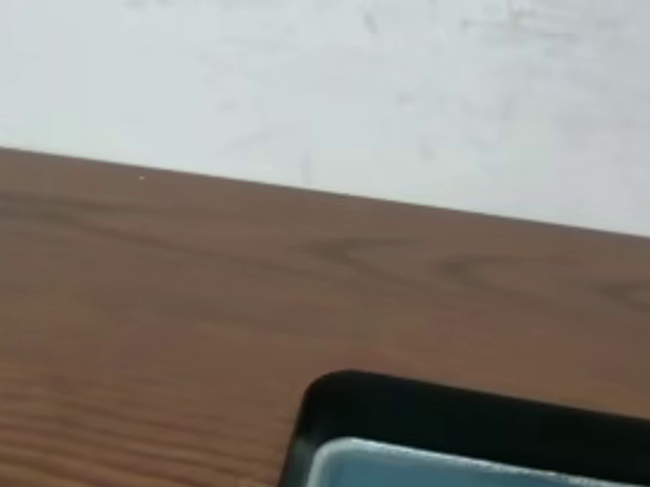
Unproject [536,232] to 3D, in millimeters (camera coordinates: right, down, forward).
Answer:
(164, -8, 600)

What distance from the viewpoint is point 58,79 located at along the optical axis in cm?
60.6

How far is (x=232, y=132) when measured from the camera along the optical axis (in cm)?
61.1

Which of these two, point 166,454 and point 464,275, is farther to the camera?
point 464,275

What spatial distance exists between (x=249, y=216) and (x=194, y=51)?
12.9cm

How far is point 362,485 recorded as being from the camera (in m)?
0.33

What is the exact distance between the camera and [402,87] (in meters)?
0.58

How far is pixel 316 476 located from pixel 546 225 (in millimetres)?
360

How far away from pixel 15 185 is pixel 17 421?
0.27m

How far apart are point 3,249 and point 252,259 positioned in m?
0.15

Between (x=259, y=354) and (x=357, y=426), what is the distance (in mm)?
90

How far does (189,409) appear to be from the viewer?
37.0cm

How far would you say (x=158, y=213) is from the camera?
0.56 metres

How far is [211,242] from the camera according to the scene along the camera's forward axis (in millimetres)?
528

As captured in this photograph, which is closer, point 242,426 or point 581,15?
point 242,426

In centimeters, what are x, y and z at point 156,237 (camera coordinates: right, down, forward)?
(-11.2, -0.3, 52.6)

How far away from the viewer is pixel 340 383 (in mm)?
338

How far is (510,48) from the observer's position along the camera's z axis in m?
0.57

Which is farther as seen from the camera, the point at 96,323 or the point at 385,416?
the point at 96,323

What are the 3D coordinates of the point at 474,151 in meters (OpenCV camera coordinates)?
(0.115, -0.069, 0.600)

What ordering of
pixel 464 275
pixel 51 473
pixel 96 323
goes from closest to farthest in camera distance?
pixel 51 473, pixel 96 323, pixel 464 275

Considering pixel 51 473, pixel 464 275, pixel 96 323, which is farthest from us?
pixel 464 275

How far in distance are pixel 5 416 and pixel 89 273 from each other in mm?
136
